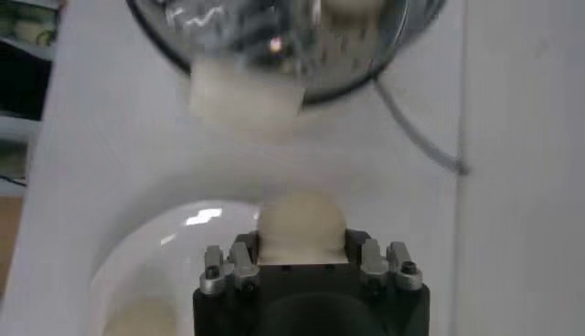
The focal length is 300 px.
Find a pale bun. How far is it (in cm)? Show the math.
Pixel: (302, 224)
Opposite edges: (258, 227), (345, 227)
Size in pixels = 345 − 258 = 87 px
True size ≈ 6.6 cm
Depth = focal length × true size ÷ size in pixels = 300 × 6.6 ÷ 87 = 22.8 cm
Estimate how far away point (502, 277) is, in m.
0.463
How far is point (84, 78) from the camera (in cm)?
39.0
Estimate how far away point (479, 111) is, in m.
0.489
